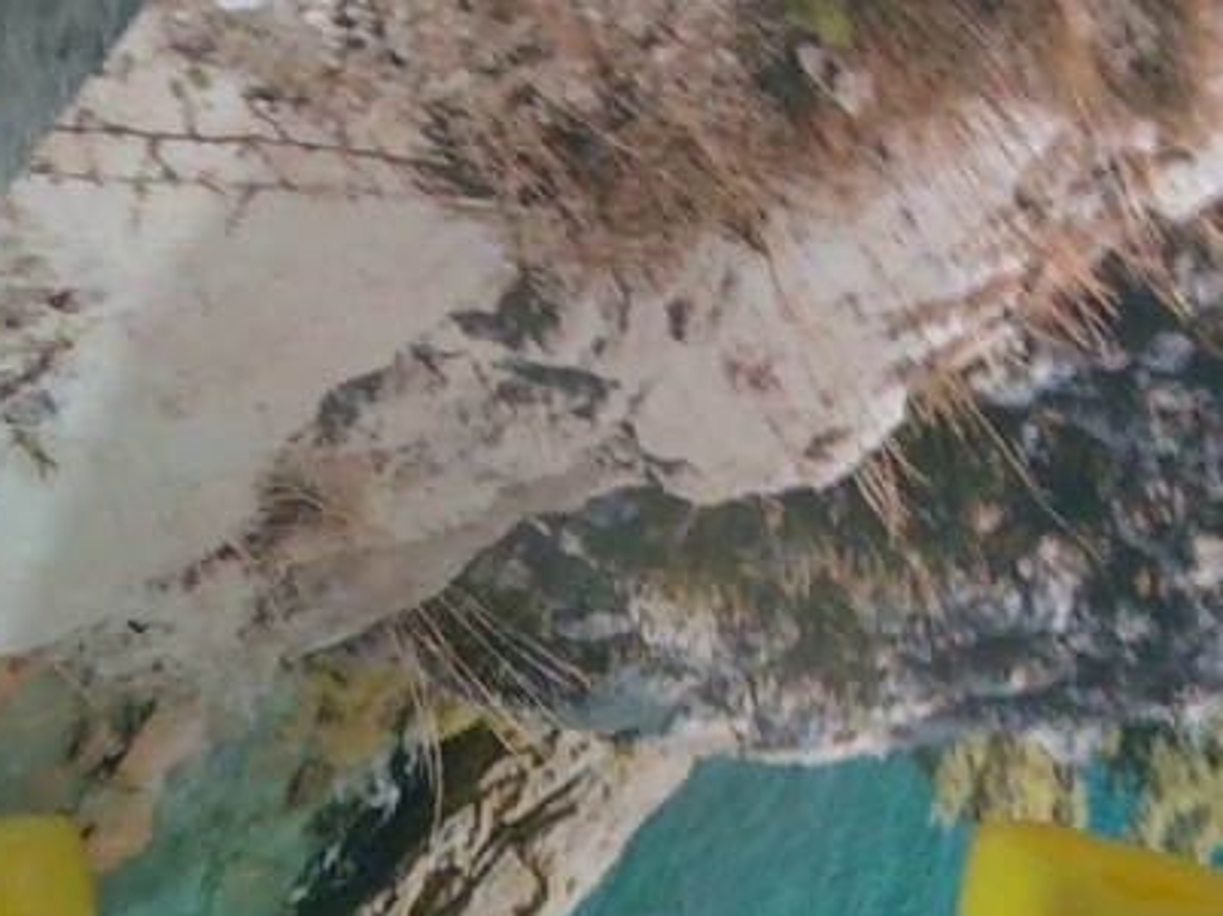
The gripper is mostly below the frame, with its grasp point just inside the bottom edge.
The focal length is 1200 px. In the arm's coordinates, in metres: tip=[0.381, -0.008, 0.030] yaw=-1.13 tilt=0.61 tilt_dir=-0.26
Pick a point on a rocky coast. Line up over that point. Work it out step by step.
Rocky coast: at (737, 314)
Spot straight below the gripper: (460, 837)
Error right in the image ~ 0.028 m
Error up in the image ~ 0.048 m
Image right, in the arm's axes = (cos(yaw), sin(yaw)) = (cos(-1.13), sin(-1.13)) = (0.427, -0.904)
Image up, in the arm's axes = (-sin(yaw), cos(yaw)) = (0.904, 0.427)
Move = error right * image right + error up * image up = 0.028 * (0.427, -0.904) + 0.048 * (0.904, 0.427) = (0.055, -0.005) m
Goal = tip + move = (0.381, -0.008) + (0.055, -0.005) = (0.436, -0.013) m
Length of the move = sqrt(0.055**2 + (-0.005)**2) = 0.055 m
Lined up to begin with (within 0.02 m)? 0.055 >= 0.02, so no
